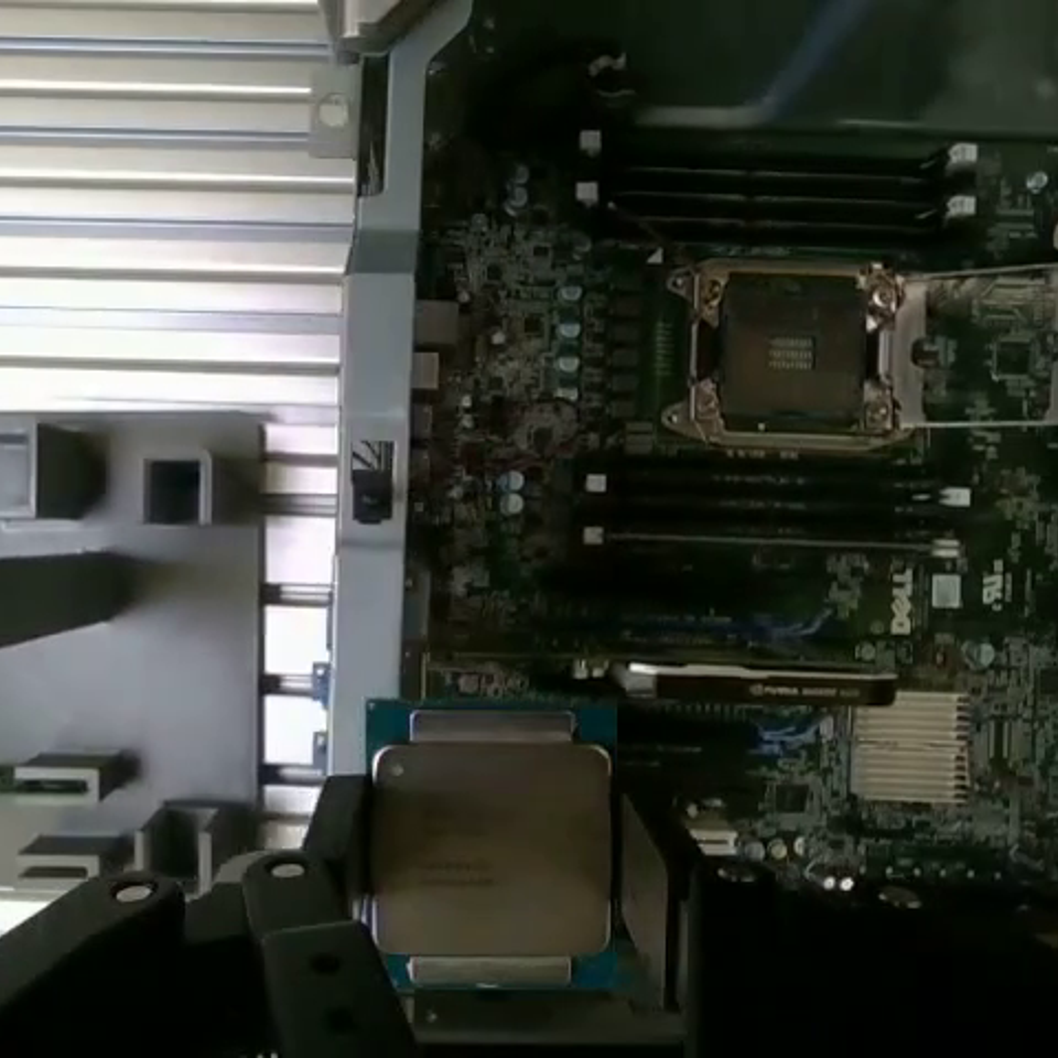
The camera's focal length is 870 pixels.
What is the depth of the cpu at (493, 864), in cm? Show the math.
Actual size ~ 5.0 cm
Edge pixels: (493, 699), (493, 986)
Size in pixels = 986 - 699 = 287 px
Depth = focal length * actual size / size in pixels = 870 * 5.0 / 287 = 15.2 cm
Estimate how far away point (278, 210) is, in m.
0.380
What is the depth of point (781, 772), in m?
0.356
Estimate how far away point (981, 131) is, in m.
0.348
